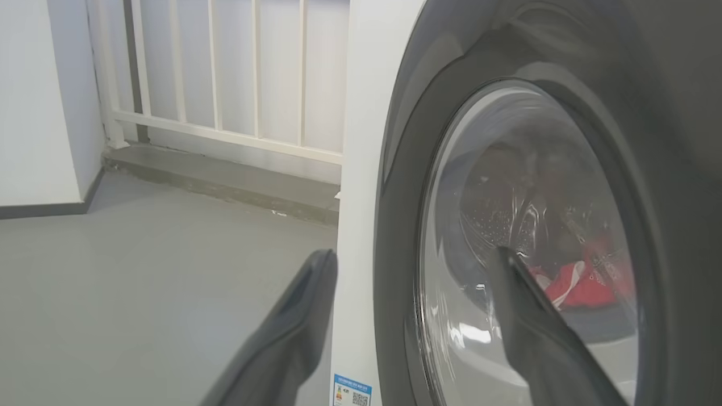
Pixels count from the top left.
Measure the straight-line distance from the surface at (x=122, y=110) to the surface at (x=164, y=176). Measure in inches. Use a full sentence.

The distance from the surface at (x=122, y=110) to the surface at (x=164, y=176) is 12.8 inches.

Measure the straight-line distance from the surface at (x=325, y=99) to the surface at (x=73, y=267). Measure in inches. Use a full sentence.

The distance from the surface at (x=325, y=99) to the surface at (x=73, y=267) is 36.1 inches.

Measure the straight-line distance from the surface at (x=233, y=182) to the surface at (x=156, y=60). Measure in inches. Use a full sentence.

The distance from the surface at (x=233, y=182) to the surface at (x=156, y=60) is 21.9 inches.

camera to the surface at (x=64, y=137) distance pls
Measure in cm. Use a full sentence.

The distance from the camera to the surface at (x=64, y=137) is 147.8 centimetres.

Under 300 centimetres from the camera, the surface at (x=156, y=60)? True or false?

True

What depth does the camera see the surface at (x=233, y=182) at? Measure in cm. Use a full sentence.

The surface at (x=233, y=182) has a depth from the camera of 162.5 centimetres.

